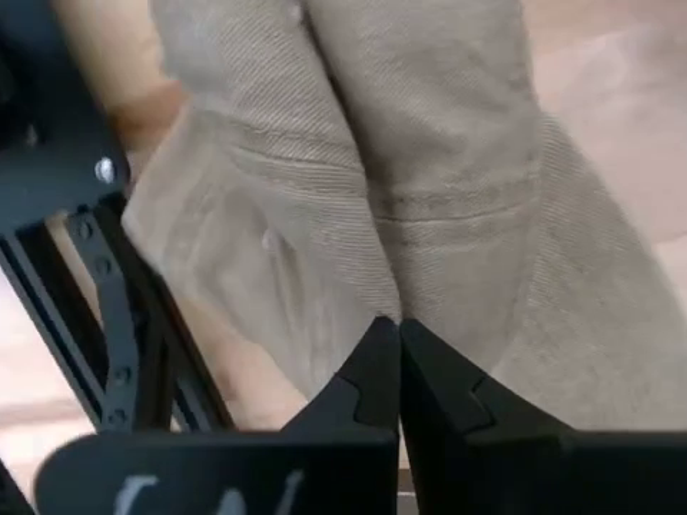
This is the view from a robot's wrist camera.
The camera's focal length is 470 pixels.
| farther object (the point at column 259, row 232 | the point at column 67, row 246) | the point at column 67, row 246 |
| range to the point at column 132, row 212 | 0.21 metres |
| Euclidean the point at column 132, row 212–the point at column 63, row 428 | 0.21 metres |
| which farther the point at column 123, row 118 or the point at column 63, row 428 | the point at column 63, row 428 |
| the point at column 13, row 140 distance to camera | 0.23 metres |
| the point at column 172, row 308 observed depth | 0.27 metres |
